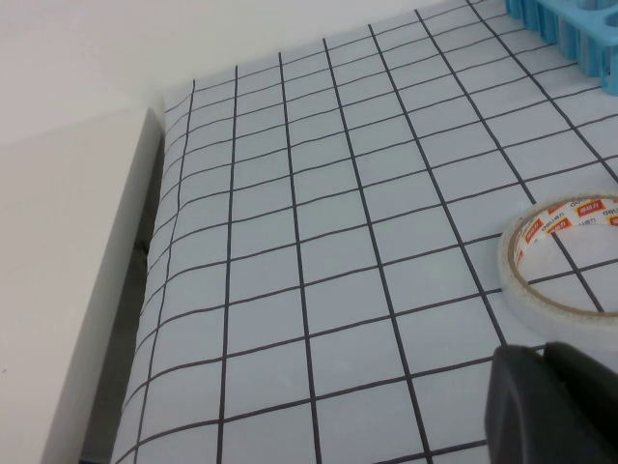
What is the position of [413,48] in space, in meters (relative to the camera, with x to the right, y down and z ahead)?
(0.095, -0.175, 0.548)

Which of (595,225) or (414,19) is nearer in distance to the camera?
(595,225)

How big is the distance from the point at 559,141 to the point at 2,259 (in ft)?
1.357

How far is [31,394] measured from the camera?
0.338 metres

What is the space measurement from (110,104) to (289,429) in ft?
1.527

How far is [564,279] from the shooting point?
298 mm

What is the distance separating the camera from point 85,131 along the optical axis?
60.6cm

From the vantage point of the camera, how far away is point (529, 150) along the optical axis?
0.386 metres

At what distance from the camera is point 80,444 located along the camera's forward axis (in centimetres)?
33.4

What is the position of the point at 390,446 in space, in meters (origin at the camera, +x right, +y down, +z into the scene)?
(0.034, 0.090, 0.254)

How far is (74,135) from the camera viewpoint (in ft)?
1.982

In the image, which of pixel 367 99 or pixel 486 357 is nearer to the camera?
pixel 486 357

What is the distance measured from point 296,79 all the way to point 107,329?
0.296 m

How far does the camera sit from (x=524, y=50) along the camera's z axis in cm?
49.0

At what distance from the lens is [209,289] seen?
0.363m

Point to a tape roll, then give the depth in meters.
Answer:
(565, 262), 0.306 meters

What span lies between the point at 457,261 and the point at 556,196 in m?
0.076

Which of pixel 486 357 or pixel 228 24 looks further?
pixel 228 24
